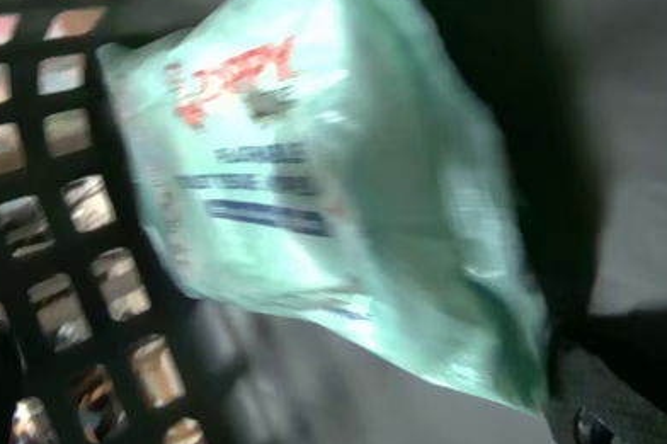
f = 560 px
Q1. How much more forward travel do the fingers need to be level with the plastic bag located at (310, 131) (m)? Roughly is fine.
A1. 0.01 m

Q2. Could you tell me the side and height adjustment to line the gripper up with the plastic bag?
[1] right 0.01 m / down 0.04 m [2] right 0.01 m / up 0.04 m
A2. 2

